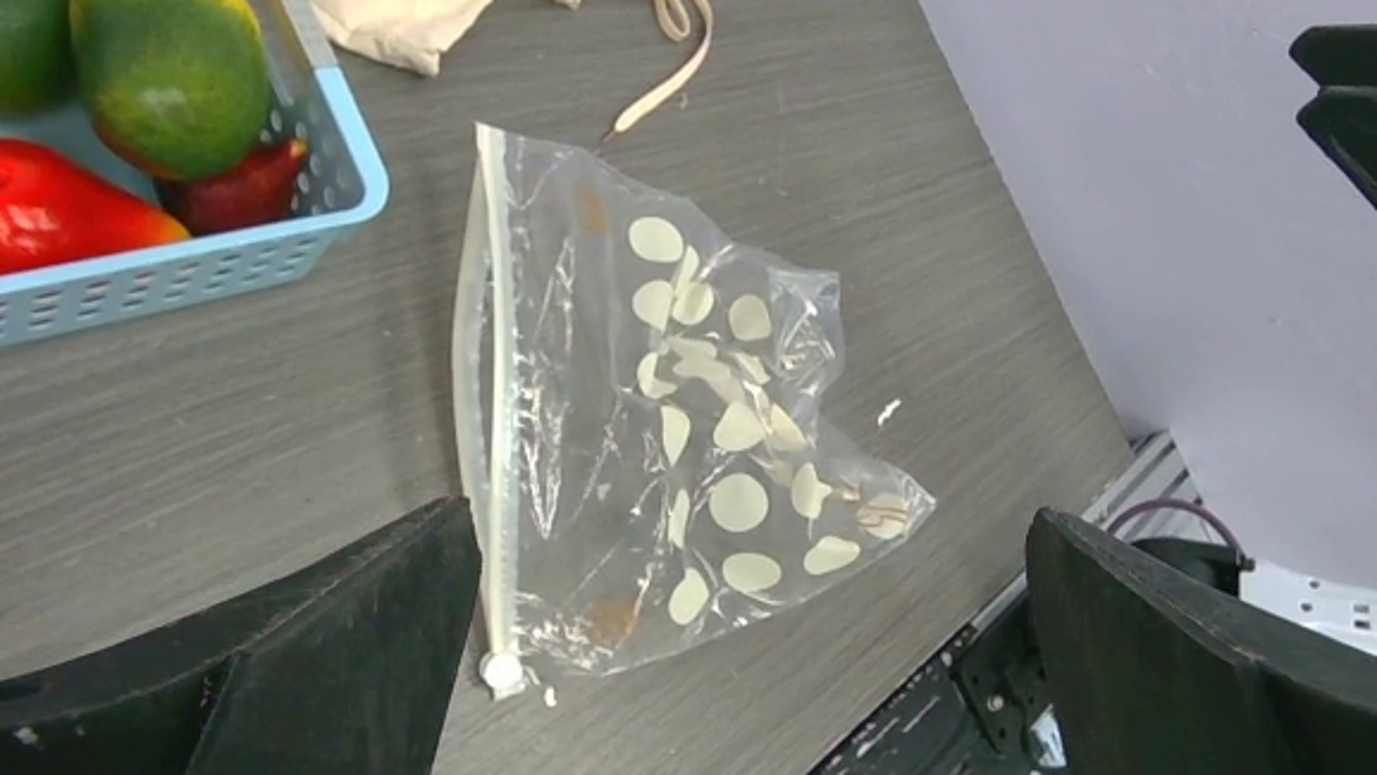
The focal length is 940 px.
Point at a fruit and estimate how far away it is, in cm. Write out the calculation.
Position in the image: (168, 32)
Endpoints: (80, 77), (262, 47)
Apparent size = sqrt((262 - 80)**2 + (77 - 47)**2) = 184 px
Actual size ~ 6.0 cm
Distance = focal length * actual size / apparent size = 940 * 6.0 / 184 = 30.7 cm
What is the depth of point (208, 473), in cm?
37.6
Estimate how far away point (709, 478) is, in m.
0.464
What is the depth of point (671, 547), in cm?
45.2
